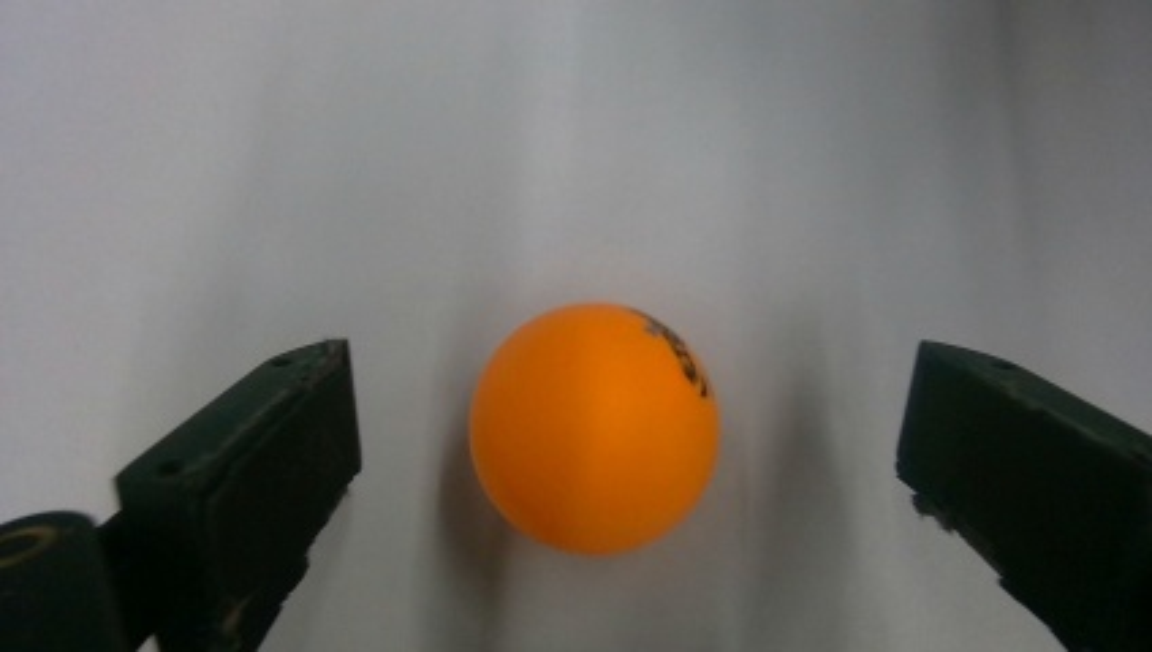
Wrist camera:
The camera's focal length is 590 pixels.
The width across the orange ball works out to 4cm.
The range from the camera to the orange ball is 8cm.
